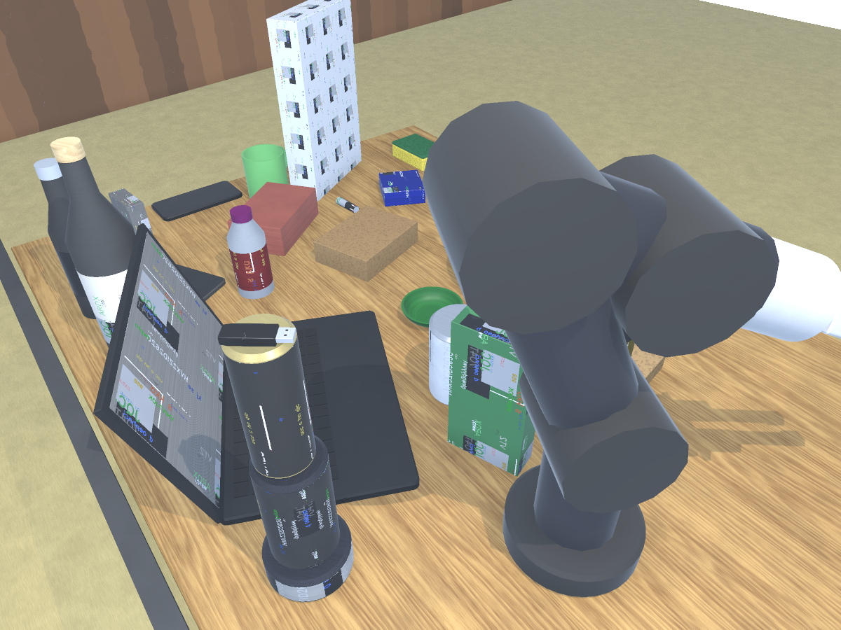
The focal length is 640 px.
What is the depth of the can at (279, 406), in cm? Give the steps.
Physical size ≈ 5.0 cm
Edges: (239, 413), (308, 402)
Size in pixels = √((308 − 239)² + (413 − 402)²) = 70 px
Depth = focal length × physical size / size in pixels = 640 × 5.0 / 70 = 45.7 cm
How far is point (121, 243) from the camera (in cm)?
74.9
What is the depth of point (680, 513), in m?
0.671
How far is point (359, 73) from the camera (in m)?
3.664
